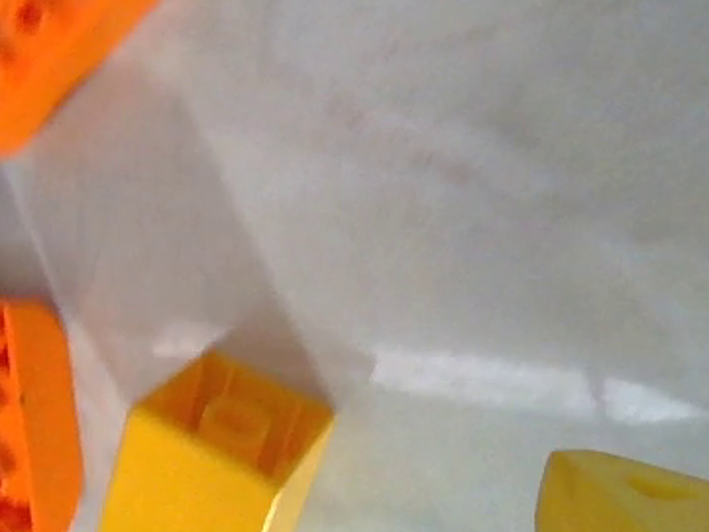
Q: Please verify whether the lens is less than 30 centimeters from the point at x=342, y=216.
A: yes
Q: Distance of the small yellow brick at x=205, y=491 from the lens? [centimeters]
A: 13.9 centimeters
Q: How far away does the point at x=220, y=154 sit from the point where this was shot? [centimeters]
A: 15.6 centimeters
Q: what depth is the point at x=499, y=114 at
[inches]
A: 5.4 inches
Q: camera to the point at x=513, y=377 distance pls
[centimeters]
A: 14.9 centimeters
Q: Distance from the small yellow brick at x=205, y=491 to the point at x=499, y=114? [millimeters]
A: 85 millimeters
